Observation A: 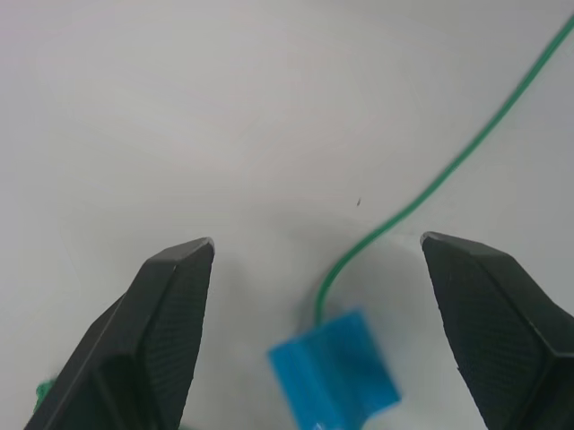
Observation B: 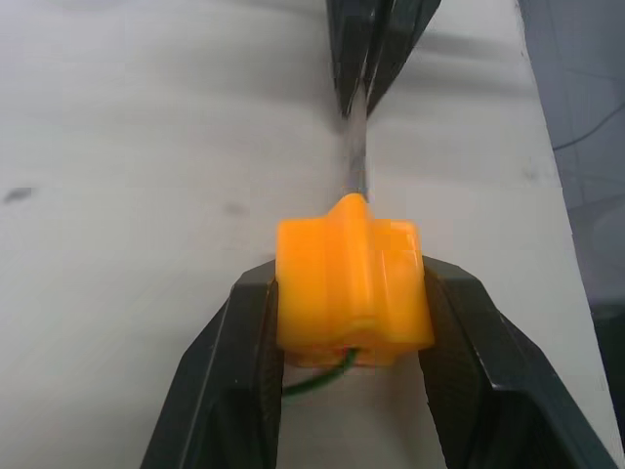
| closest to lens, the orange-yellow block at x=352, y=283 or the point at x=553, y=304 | The orange-yellow block at x=352, y=283. |
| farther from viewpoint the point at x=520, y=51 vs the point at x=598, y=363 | The point at x=520, y=51. |
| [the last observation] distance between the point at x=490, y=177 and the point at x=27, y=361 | 6 inches. |
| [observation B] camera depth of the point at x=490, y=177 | 5 inches. |
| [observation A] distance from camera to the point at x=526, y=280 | 3 inches. |
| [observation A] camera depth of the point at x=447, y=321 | 3 inches. |
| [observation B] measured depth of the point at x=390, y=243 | 3 inches. |
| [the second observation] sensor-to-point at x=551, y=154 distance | 5 inches. |
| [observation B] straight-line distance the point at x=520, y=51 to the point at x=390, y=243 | 5 inches. |
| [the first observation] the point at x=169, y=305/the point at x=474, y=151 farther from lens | The point at x=474, y=151. |
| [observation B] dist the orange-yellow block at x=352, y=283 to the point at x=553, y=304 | 3 inches. |
